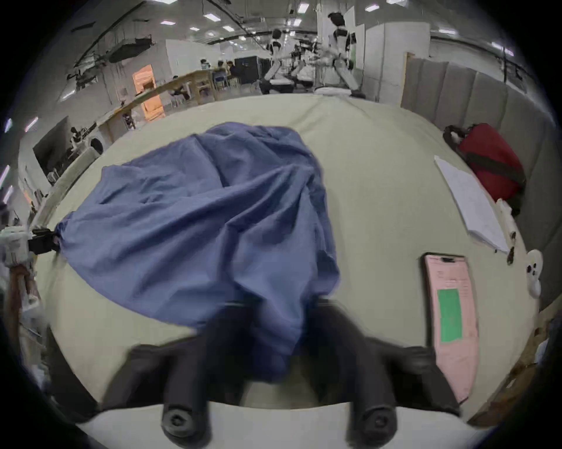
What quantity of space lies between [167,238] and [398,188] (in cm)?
26.8

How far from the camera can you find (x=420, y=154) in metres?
0.248

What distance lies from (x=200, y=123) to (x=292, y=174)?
1.567 ft

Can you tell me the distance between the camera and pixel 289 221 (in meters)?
0.123

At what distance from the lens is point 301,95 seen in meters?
0.641

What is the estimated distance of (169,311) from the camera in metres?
0.090

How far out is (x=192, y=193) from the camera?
0.504 ft

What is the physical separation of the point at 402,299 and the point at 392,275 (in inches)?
0.89

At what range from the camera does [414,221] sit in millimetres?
149

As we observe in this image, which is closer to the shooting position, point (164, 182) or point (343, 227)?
point (343, 227)

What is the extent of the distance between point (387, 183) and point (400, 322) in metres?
0.169

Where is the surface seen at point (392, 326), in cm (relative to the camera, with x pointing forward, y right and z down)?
(9.3, 8.6, 7.8)

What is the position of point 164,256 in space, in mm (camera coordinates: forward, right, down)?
(109, -93, 25)

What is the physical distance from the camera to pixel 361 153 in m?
0.237

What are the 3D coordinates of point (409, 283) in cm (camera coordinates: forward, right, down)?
(11.1, 11.2, 5.1)

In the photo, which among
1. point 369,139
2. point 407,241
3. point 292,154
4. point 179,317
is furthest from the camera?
point 369,139

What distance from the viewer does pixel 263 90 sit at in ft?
8.639

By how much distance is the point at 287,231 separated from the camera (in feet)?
0.393

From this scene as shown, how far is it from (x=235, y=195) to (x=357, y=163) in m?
0.185

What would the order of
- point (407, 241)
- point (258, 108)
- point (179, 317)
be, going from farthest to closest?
point (258, 108), point (407, 241), point (179, 317)

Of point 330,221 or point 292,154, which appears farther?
point 292,154

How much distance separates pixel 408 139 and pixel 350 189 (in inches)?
12.07
